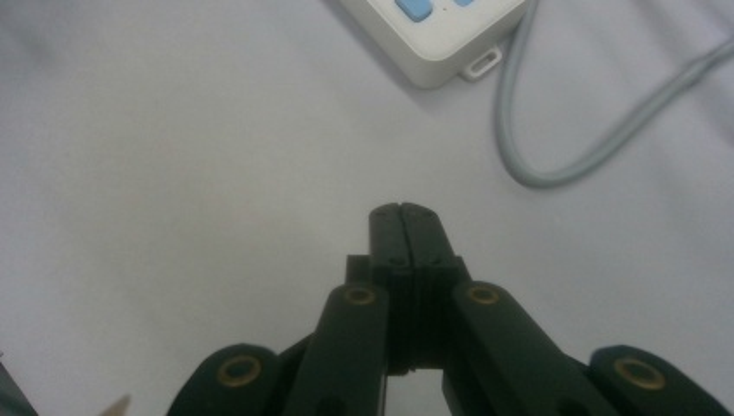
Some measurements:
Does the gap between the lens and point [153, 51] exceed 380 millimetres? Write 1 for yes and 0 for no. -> 0
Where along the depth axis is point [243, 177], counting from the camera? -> Approximately 199 millimetres.
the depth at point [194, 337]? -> Point [194, 337] sits about 185 millimetres away.
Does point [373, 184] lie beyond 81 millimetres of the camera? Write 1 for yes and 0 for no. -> 1
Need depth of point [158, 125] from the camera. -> 208 millimetres or so.
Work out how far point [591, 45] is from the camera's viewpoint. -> 203 millimetres, roughly.
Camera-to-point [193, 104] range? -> Around 209 millimetres.
